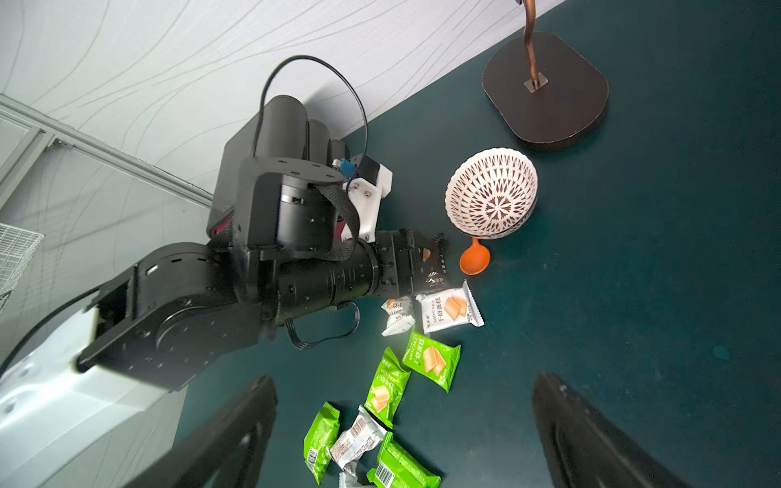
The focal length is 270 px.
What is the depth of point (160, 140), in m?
0.634
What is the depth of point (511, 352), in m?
0.312
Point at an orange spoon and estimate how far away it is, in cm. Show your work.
Position in the image: (476, 258)
Edge pixels: (466, 273), (483, 246)
Apparent size = √((483 - 466)² + (273 - 246)²) = 32 px
Actual size ≈ 4.2 cm
Distance from the camera = focal length · actual size / apparent size = 270 · 4.2 / 32 = 35.4 cm
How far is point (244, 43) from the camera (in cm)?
48.3
